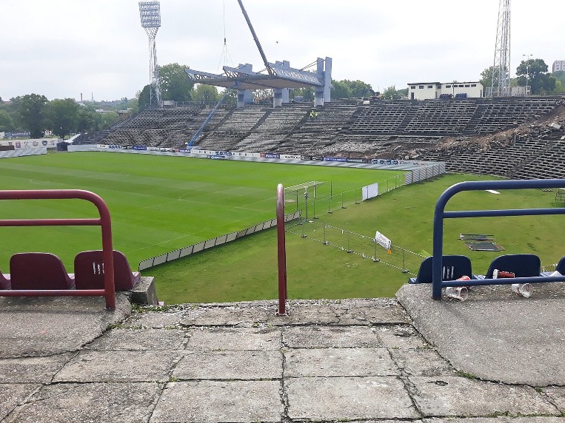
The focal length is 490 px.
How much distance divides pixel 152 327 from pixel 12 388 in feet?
5.33

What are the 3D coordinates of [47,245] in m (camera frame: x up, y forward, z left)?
(-1.78, 26.14, 12.48)

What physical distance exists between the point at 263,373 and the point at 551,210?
3.78m

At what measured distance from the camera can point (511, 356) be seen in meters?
4.67

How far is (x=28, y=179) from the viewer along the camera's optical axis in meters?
53.9

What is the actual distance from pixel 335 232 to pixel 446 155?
39804 mm

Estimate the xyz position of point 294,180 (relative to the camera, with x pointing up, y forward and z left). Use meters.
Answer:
(3.23, 50.48, -1.21)

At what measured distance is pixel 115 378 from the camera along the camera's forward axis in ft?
14.7

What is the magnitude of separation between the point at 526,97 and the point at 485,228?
56.4m

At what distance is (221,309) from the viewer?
21.3 ft

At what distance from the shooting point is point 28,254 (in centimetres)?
642

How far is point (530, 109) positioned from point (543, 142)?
13.5 meters

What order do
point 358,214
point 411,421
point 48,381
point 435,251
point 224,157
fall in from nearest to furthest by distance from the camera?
point 411,421, point 48,381, point 435,251, point 358,214, point 224,157

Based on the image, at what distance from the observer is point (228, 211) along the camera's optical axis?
34786 mm

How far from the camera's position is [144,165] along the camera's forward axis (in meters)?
65.3

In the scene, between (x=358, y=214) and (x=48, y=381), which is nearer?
(x=48, y=381)

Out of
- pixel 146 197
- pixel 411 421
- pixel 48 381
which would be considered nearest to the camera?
pixel 411 421

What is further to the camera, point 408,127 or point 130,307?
point 408,127

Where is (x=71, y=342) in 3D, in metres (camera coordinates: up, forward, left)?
(-1.38, 5.20, 2.21)

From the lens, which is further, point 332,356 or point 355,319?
point 355,319

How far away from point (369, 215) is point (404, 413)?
98.2 ft

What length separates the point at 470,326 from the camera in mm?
5266

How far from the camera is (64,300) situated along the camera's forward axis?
6182 mm
